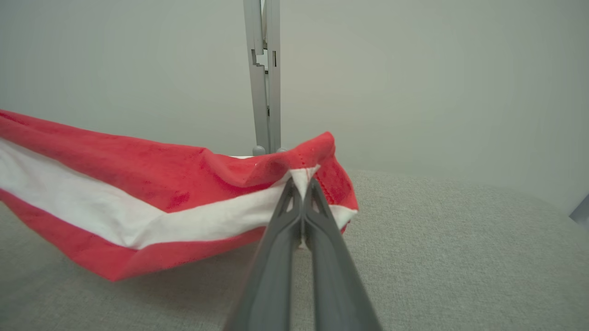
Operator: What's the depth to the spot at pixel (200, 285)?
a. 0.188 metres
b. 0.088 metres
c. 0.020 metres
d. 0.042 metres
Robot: a
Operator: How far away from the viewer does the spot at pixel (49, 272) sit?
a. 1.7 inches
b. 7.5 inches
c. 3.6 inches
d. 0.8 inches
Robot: b
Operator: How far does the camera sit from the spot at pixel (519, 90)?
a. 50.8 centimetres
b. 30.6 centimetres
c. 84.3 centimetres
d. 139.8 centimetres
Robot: a
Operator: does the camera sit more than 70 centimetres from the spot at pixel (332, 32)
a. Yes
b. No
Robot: b
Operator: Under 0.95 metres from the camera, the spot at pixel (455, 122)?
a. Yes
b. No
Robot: a
